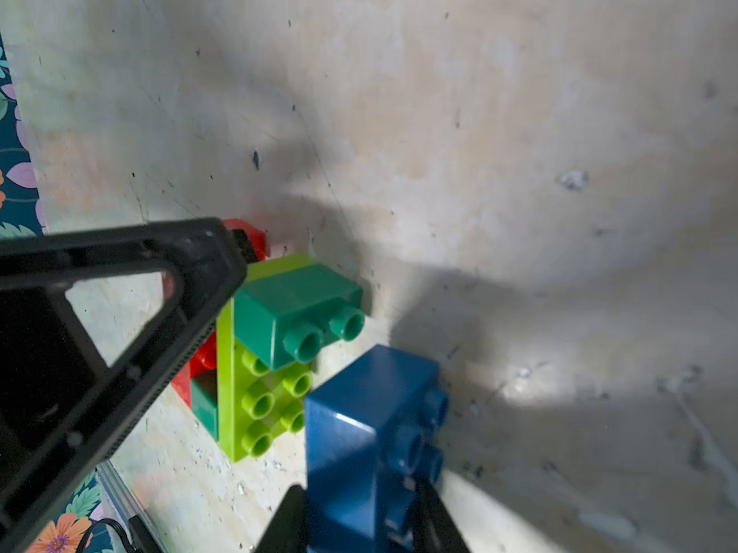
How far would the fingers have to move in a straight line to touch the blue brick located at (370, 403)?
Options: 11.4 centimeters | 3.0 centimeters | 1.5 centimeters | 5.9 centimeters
3.0 centimeters
